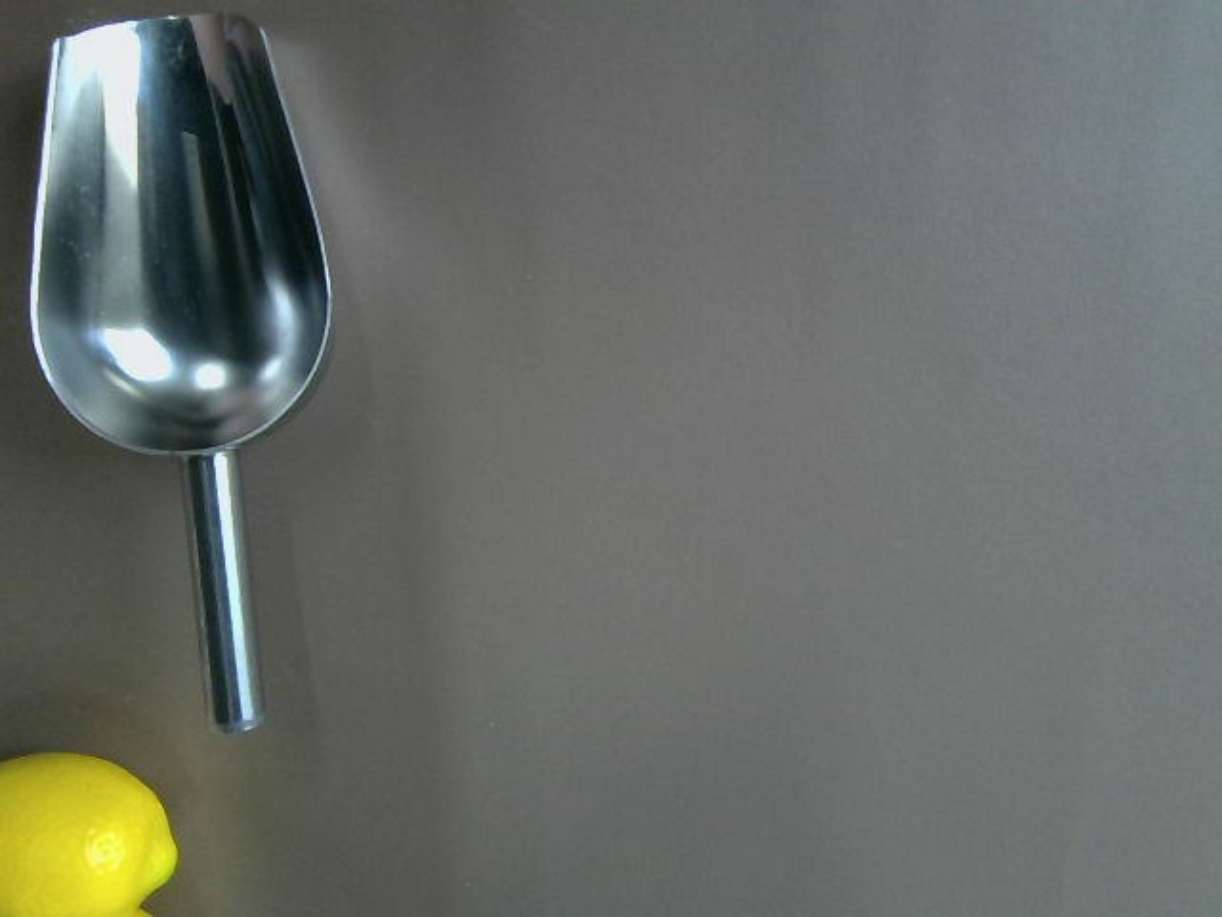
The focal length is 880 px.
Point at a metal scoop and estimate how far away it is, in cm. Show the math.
Pixel: (180, 297)
Endpoints: (44, 373), (317, 373)
Size in pixels = 317 - 44 = 273 px
True size ≈ 8.7 cm
Distance = focal length × true size / size in pixels = 880 × 8.7 / 273 = 28.0 cm
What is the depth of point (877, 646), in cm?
35.7
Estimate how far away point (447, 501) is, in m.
0.34
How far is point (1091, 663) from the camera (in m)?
0.36
